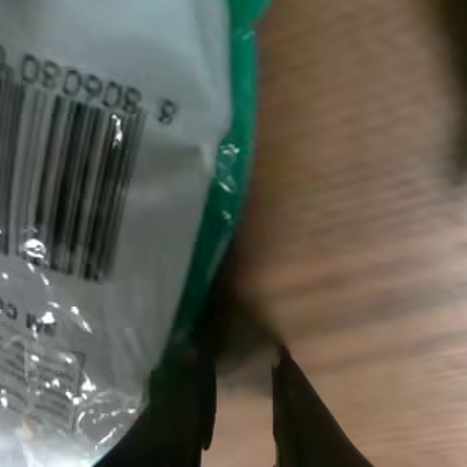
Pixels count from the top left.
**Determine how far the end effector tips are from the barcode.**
6.3 cm

